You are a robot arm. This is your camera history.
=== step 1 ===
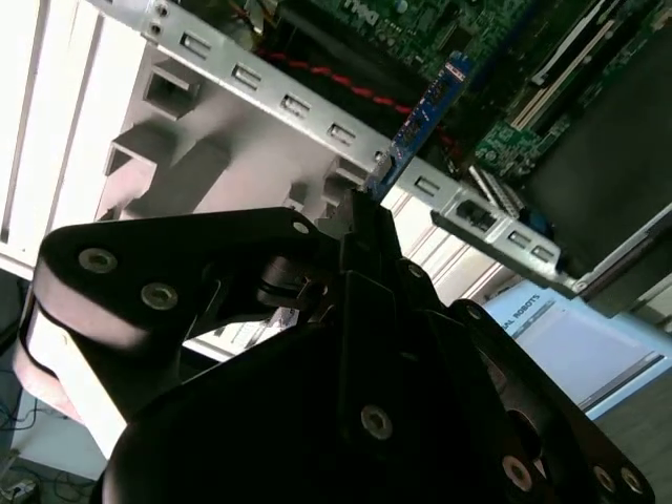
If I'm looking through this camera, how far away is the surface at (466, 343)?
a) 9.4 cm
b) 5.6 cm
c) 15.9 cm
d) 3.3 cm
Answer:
a
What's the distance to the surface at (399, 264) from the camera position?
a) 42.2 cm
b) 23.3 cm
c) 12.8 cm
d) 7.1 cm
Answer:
c
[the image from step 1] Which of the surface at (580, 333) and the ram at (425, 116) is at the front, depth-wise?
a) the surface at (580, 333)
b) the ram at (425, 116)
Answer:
b
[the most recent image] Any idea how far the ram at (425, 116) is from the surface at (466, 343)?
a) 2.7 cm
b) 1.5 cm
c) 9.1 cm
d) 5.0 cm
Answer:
c
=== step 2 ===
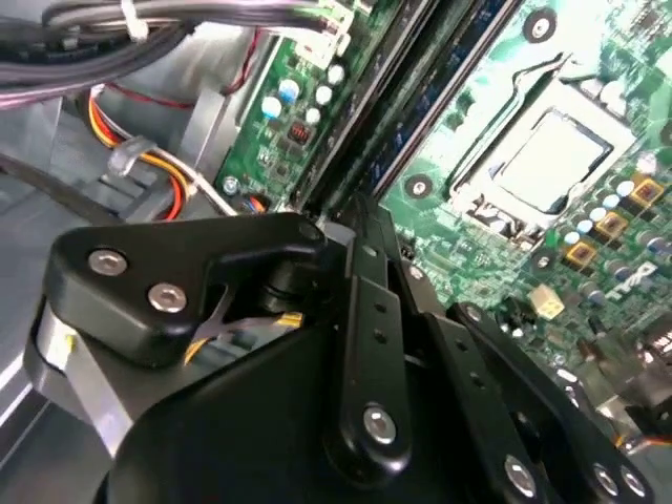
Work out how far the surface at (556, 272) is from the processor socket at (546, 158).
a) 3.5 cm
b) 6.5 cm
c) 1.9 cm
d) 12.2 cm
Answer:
b
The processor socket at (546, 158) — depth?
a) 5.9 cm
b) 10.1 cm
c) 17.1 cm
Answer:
c
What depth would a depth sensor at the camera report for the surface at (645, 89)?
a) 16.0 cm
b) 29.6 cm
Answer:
a
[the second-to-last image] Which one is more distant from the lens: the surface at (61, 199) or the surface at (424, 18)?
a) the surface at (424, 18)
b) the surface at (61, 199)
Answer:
b
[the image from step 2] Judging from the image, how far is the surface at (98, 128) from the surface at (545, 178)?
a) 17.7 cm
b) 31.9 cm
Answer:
a
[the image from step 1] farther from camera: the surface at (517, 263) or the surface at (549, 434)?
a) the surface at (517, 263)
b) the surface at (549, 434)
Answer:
a
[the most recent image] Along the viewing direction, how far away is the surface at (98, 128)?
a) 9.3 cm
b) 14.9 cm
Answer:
b
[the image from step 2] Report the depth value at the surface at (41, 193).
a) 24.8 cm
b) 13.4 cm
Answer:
b
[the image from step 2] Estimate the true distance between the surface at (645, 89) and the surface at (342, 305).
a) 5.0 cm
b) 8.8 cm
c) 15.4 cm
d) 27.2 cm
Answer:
c
